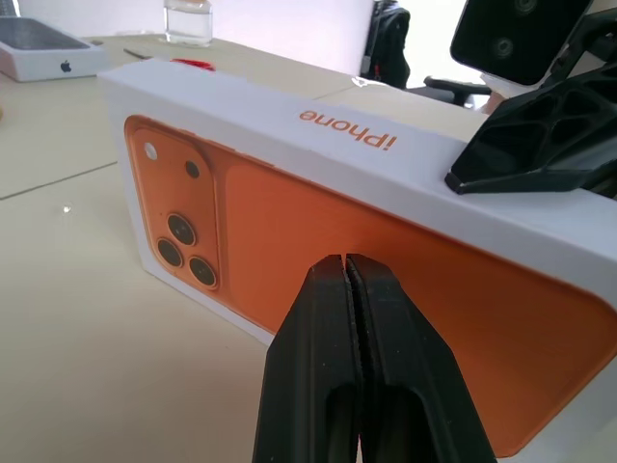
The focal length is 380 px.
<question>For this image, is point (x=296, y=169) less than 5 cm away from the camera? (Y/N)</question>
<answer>N.</answer>
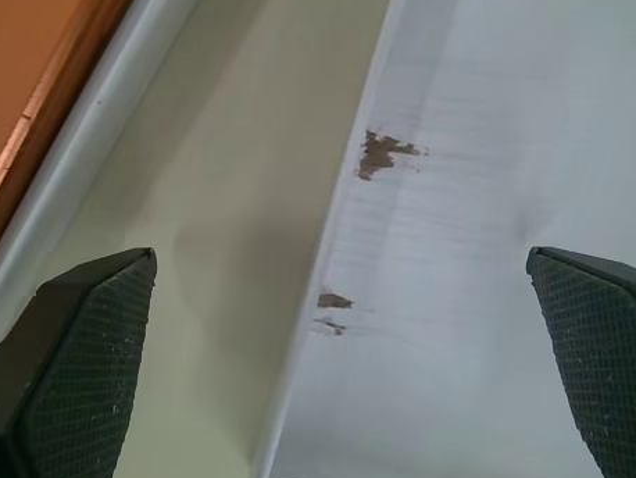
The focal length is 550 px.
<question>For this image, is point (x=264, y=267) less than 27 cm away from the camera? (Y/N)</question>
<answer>Y.</answer>
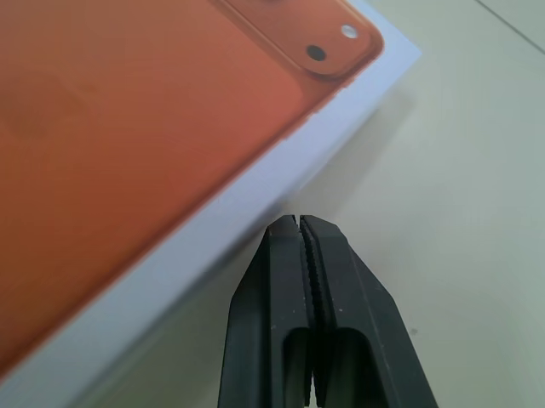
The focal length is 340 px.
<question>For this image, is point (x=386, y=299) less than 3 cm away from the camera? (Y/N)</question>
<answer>N.</answer>
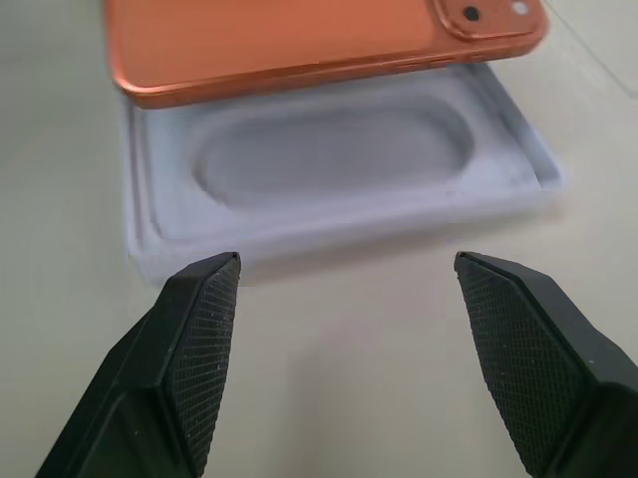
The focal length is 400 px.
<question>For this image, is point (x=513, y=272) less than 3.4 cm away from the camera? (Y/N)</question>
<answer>N.</answer>
